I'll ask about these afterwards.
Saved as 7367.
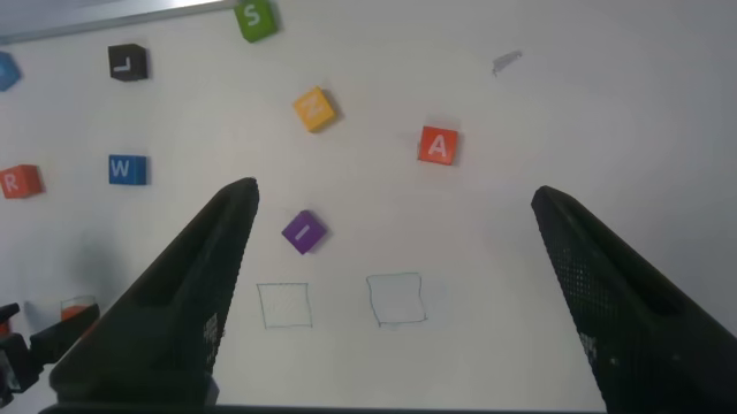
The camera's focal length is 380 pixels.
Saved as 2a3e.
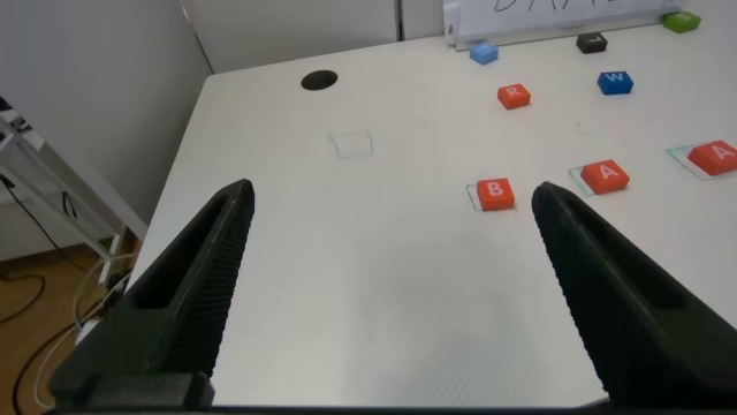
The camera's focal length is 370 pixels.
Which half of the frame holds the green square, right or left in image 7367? left
